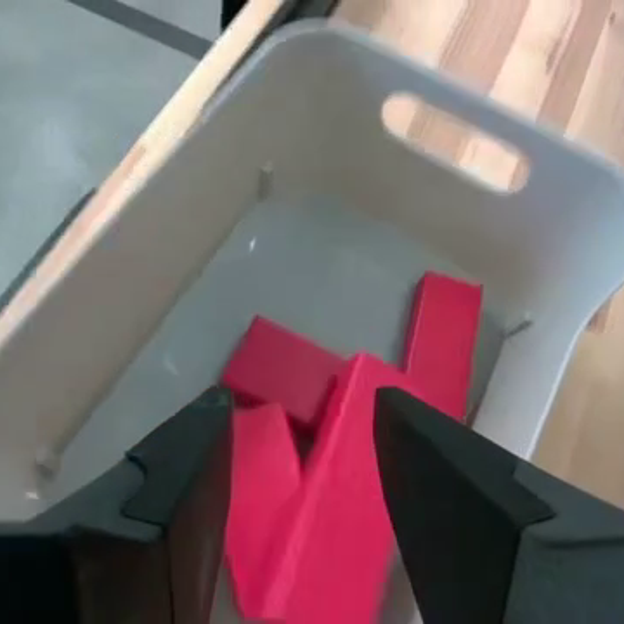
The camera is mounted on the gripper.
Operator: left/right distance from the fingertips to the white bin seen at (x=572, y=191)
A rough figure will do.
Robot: right: 10 centimetres
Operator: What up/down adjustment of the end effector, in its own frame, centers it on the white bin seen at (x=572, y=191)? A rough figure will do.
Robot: up: 3 centimetres
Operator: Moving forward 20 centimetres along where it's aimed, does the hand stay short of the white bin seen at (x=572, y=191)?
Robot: no
